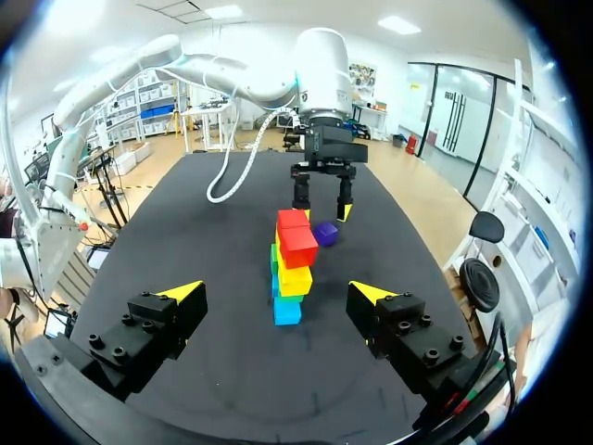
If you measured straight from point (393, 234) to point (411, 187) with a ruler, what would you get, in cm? 245.5
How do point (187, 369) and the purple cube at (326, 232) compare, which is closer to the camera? point (187, 369)
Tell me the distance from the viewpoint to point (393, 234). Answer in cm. 38.0
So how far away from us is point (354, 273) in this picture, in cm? 30.0
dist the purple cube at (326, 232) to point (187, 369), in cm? 30.2
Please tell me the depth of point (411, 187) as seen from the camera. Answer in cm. 226.5
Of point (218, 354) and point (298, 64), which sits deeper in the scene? point (298, 64)
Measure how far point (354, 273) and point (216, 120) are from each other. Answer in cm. 414.4
